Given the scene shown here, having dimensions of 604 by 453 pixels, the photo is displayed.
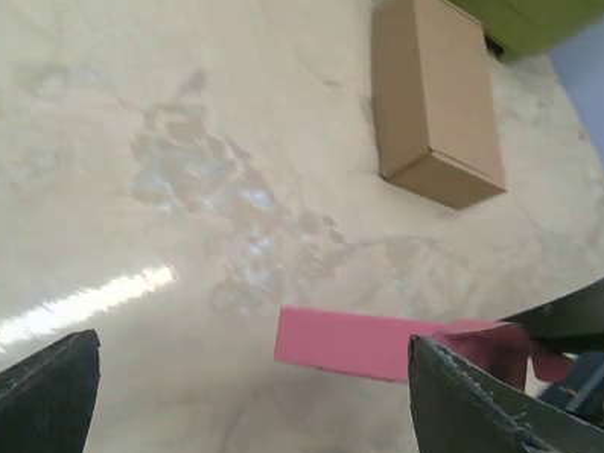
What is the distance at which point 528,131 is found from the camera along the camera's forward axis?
2.187 feet

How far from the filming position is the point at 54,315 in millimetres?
297

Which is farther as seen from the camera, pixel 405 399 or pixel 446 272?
pixel 446 272

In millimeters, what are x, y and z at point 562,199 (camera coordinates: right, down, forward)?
(285, -29, 658)

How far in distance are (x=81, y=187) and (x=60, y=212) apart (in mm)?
20

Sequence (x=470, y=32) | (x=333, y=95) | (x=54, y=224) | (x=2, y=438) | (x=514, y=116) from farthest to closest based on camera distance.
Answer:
(x=514, y=116)
(x=470, y=32)
(x=333, y=95)
(x=54, y=224)
(x=2, y=438)

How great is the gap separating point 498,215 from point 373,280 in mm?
193

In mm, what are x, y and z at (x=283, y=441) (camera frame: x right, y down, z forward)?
(-11, 129, 350)

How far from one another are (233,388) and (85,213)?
131 millimetres

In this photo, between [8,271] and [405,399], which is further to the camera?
[405,399]

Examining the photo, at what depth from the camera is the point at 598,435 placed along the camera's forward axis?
3.39 inches

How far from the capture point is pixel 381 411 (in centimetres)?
40.2

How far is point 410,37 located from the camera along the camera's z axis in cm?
50.7

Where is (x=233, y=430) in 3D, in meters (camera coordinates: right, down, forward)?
(-0.039, 0.117, 0.332)

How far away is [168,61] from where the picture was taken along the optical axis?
15.73 inches

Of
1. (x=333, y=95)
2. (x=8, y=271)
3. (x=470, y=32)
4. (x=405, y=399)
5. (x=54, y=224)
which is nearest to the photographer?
(x=8, y=271)

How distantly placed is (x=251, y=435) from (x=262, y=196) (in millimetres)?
157

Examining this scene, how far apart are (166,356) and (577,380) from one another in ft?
1.349

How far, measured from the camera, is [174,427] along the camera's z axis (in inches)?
12.32

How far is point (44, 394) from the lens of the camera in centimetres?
11.1

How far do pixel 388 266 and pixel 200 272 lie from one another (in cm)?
16.2

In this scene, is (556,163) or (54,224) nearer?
(54,224)

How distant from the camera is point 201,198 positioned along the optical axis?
0.377 m
